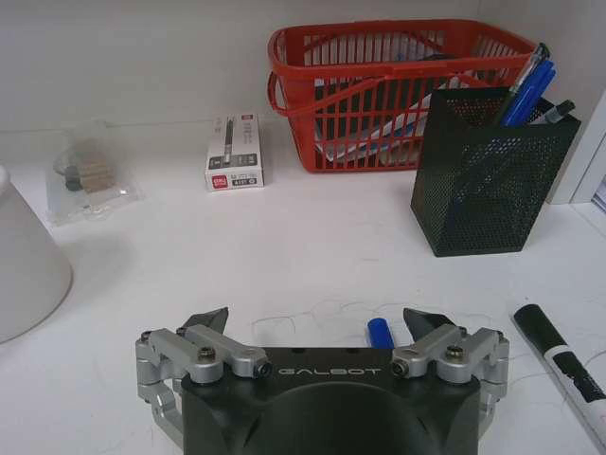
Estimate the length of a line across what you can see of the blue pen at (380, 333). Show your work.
Actual size ≈ 1.4 cm
Opposite edges: (368, 336), (390, 332)
Size in pixels = √((390 − 368)² + (336 − 332)²) = 22 px
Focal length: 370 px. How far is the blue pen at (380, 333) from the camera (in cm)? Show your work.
Depth = focal length × actual size / size in pixels = 370 × 1.4 / 22 = 23.5 cm
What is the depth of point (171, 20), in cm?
44.4
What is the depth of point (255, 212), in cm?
35.1
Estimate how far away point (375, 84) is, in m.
0.314
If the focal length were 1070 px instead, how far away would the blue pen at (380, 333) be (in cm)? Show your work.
Depth = focal length × actual size / size in pixels = 1070 × 1.4 / 22 = 68.1 cm
